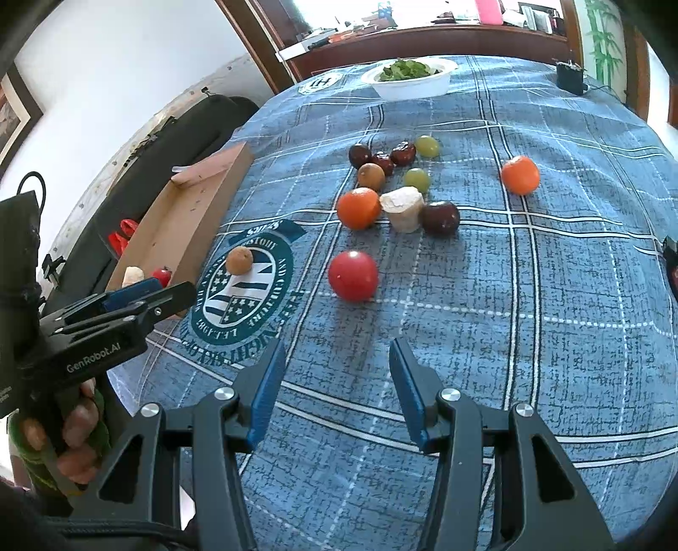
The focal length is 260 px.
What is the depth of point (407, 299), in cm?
16.1
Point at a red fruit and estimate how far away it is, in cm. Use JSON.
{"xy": [163, 274], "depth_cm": 26.0}
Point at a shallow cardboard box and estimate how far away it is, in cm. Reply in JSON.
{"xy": [175, 234], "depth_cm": 34.7}
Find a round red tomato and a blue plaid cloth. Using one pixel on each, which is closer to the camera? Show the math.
Round red tomato: at (351, 274), depth ≈ 15.9 cm
Blue plaid cloth: at (549, 304), depth ≈ 11.9 cm
Compare the depths: 11.9 < 15.9
Answer: blue plaid cloth
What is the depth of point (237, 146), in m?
0.374
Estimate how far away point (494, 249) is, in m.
0.155
